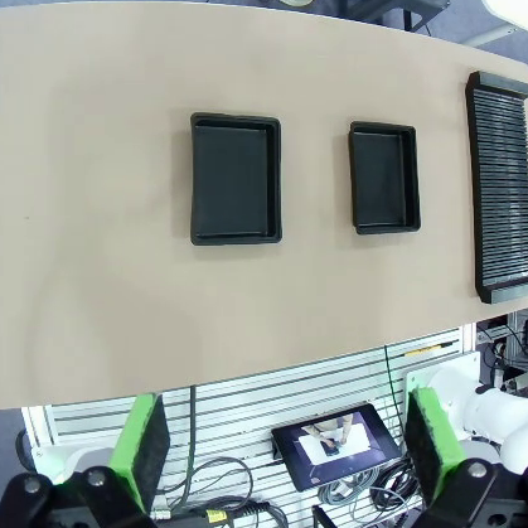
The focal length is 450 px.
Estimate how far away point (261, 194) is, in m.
0.70
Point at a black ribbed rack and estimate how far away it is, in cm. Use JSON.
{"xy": [497, 122], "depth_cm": 86.8}
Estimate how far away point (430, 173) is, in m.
0.83
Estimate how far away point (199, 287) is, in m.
0.67
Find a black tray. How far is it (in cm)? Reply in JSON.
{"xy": [237, 149], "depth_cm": 67.5}
